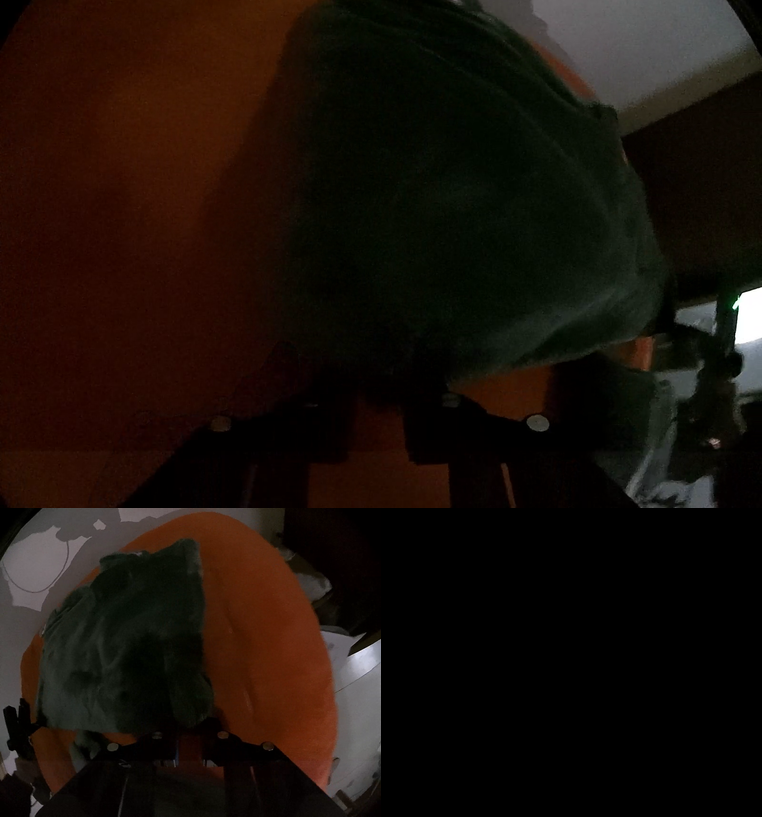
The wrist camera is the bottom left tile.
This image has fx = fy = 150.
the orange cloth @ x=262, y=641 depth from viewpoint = 0.137 m.
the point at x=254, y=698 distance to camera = 0.132 m.
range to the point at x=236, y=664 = 0.141 m.
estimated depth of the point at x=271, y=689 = 0.129 m.
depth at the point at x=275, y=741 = 0.120 m.
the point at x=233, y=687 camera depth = 0.138 m.
